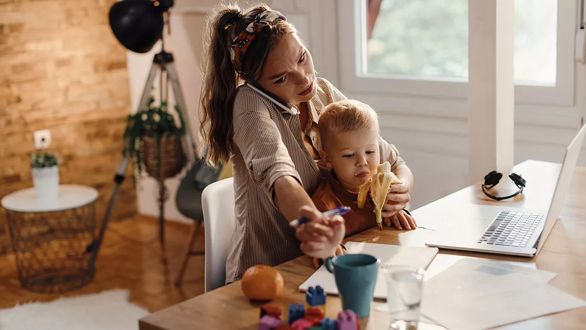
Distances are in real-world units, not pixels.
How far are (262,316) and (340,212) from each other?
0.70 feet

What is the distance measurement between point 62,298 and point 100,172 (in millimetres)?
1253

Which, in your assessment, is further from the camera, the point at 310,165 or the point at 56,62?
the point at 56,62

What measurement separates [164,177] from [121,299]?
689 mm

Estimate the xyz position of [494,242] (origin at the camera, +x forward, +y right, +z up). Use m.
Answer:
(1.40, 0.44, -0.17)

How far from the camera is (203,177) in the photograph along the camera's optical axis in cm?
323

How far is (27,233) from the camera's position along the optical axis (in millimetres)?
3881

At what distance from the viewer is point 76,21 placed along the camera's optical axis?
3977mm

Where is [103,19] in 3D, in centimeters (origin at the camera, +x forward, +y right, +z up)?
(410, -120, 92)

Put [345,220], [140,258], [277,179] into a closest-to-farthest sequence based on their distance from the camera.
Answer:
[277,179] → [345,220] → [140,258]

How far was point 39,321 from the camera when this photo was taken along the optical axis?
2.86m

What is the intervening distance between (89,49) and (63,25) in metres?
0.22

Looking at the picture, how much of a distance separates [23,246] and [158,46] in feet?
4.83

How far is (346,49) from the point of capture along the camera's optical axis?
321 centimetres

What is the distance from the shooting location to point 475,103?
80.6 inches

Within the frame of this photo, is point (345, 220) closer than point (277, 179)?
No

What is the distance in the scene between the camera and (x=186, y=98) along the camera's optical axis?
4016 millimetres

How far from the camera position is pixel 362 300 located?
1.05m

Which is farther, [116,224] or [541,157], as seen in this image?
[116,224]

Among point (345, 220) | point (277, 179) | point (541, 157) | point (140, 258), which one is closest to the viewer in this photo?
point (277, 179)

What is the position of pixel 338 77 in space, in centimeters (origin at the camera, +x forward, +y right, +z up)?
(327, 23, 45)

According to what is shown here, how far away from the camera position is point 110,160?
4.27m

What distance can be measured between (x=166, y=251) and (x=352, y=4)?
5.77ft
